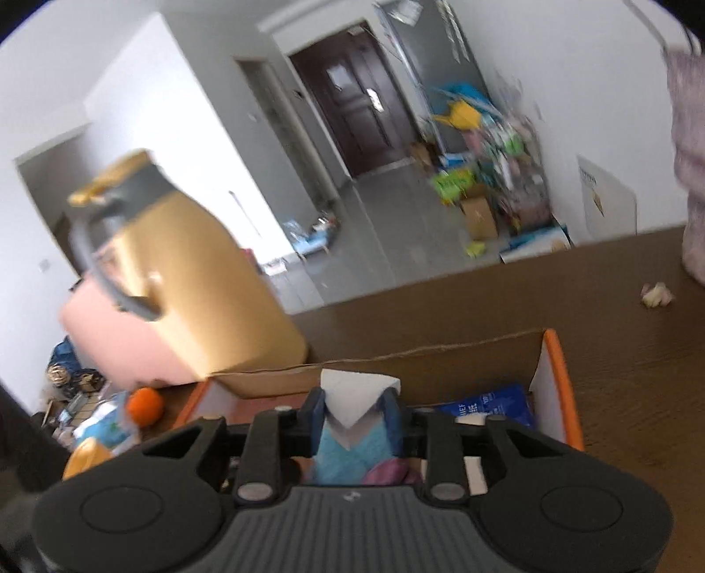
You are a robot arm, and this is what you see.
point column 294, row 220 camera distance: 2.94 m
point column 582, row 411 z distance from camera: 0.20 m
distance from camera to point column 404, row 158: 4.08 m
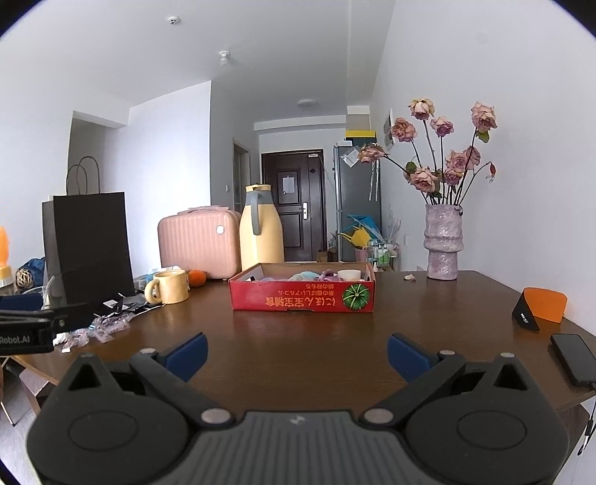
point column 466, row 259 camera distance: 1.01 m
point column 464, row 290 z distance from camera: 0.68 m
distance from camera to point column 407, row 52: 1.35 m
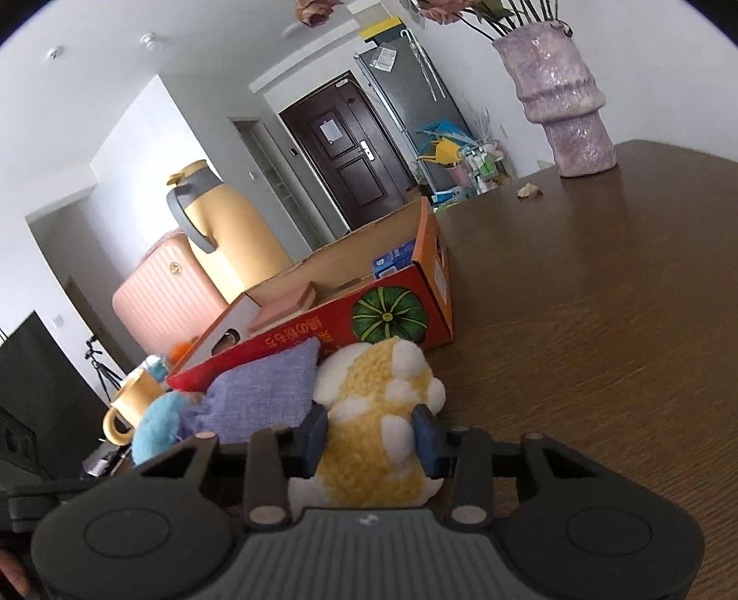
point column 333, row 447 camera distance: 0.14 m
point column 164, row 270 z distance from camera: 0.59 m
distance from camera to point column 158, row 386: 0.51 m
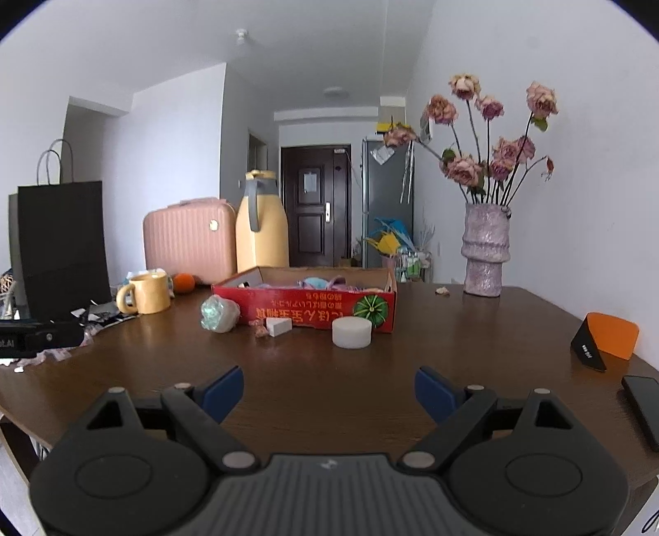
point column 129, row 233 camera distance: 3.05 m
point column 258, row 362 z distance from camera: 0.40 m
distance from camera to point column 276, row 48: 2.29 m
